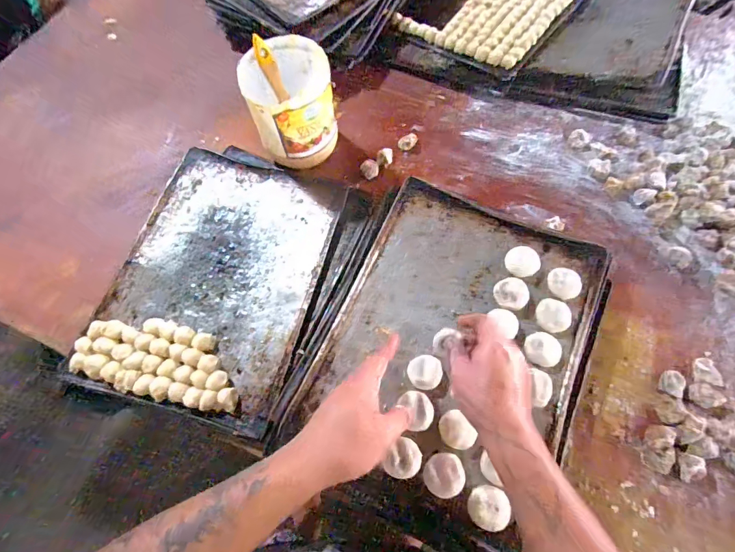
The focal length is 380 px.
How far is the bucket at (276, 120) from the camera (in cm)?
68.7
